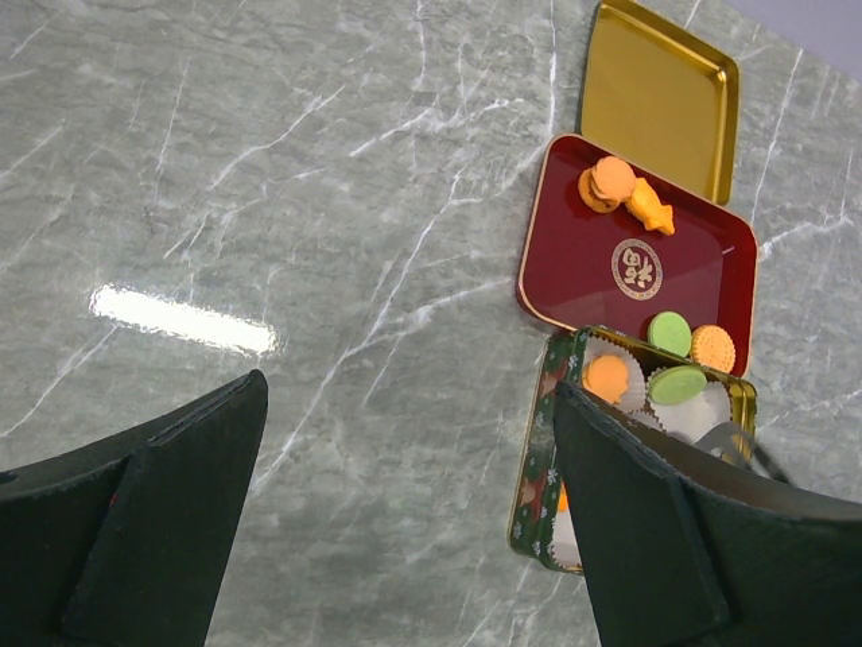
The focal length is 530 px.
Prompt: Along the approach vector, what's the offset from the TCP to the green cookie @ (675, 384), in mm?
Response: 155mm along the approach axis.

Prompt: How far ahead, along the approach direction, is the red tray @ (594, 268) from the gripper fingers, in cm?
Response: I'd say 24.5cm.

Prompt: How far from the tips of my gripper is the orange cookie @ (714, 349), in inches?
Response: Close to 16.1in.

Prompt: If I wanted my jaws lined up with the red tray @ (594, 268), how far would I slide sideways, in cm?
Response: Probably 14.4cm to the right.

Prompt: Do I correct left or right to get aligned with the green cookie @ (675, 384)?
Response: That's right.

